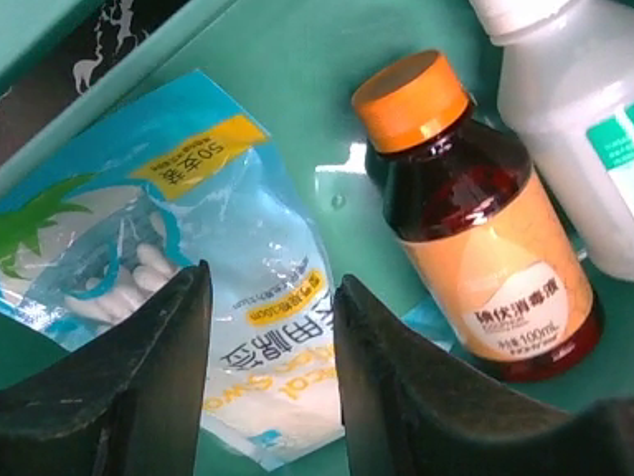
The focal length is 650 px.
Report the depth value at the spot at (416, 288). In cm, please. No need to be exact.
23

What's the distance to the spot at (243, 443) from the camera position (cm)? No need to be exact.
22

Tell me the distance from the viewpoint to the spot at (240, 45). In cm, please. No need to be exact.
19

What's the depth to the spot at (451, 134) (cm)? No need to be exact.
17

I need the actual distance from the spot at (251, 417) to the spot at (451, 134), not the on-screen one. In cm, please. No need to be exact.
11

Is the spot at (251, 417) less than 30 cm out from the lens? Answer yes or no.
Yes

